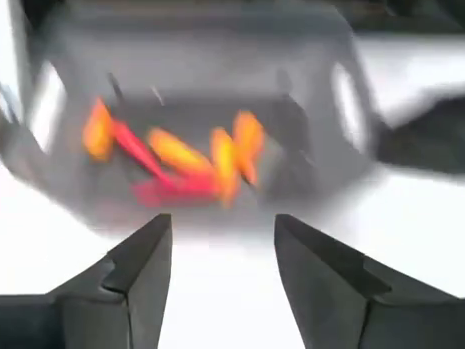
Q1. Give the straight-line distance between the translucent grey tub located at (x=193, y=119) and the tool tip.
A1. approx. 16.6 centimeters

